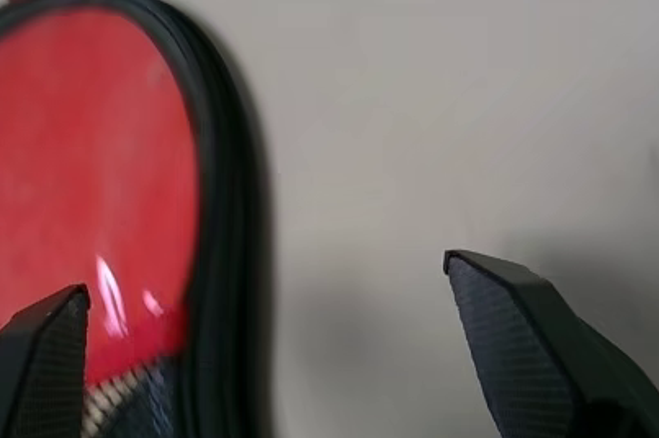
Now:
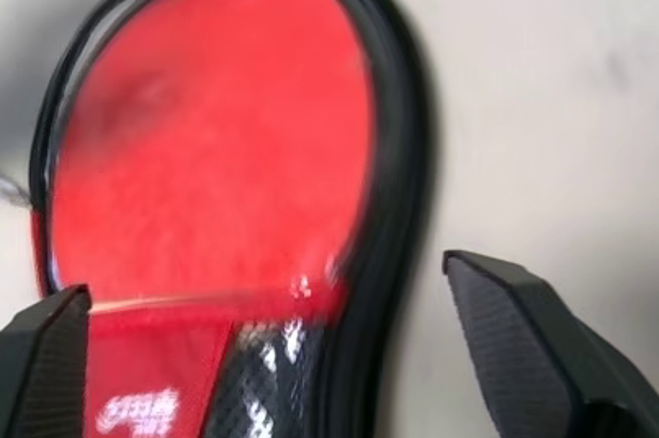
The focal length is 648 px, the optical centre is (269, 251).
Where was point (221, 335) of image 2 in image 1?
out of view
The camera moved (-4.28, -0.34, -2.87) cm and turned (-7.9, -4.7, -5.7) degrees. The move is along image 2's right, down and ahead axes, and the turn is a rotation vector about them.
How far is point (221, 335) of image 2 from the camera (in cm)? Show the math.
In image 1: out of view, so can't triangulate
Depth ≈ 23.3 cm
